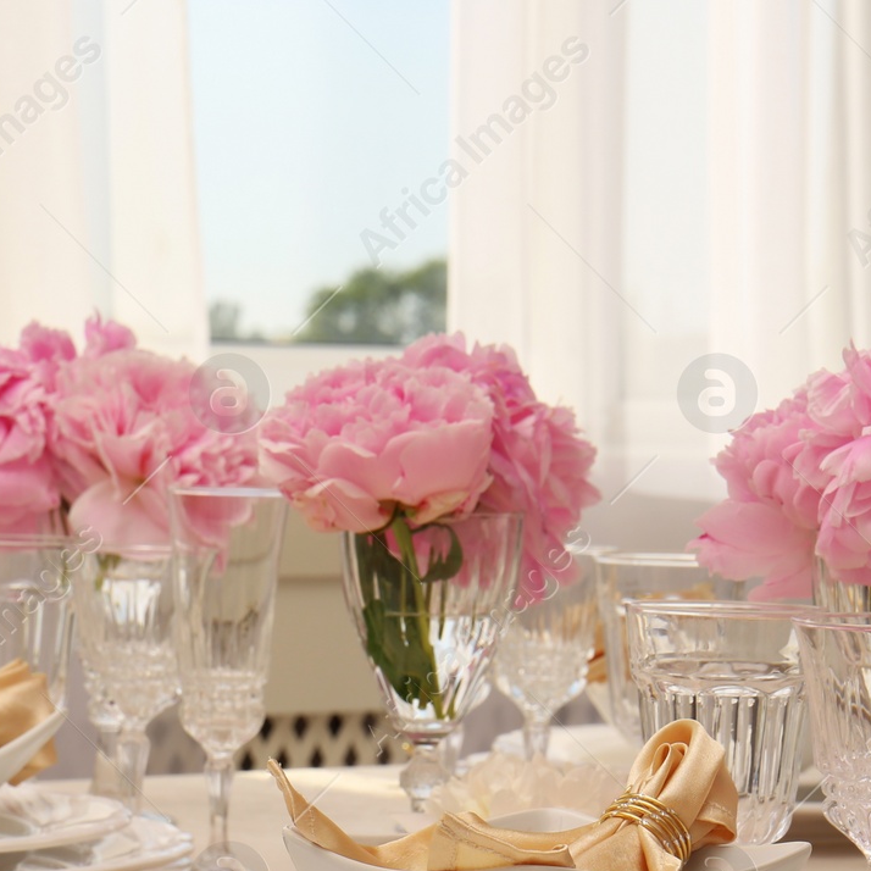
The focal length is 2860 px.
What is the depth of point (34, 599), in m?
1.308
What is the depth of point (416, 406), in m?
1.256
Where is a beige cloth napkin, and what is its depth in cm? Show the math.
Location: (581, 847)
Opposite edges: (308, 839), (737, 797)
Size in pixels = sqrt((737 - 308)^2 + (839 - 797)^2) = 431 px
Physical size: about 12.9 cm
Depth = focal length * physical size / size in pixels = 2860 * 12.9 / 431 = 85.6 cm
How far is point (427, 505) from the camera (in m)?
1.244
